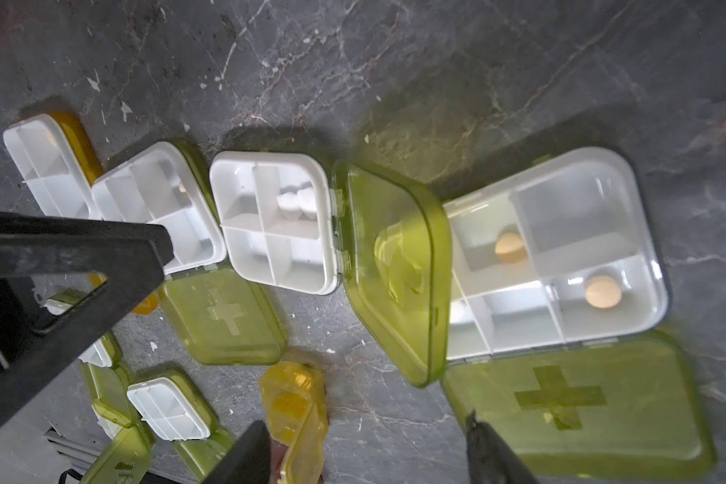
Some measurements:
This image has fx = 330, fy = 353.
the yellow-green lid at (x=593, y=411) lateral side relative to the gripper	right
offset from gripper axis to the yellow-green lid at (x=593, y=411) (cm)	10.1 right, 4.4 down
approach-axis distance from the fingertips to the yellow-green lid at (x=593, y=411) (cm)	4.3
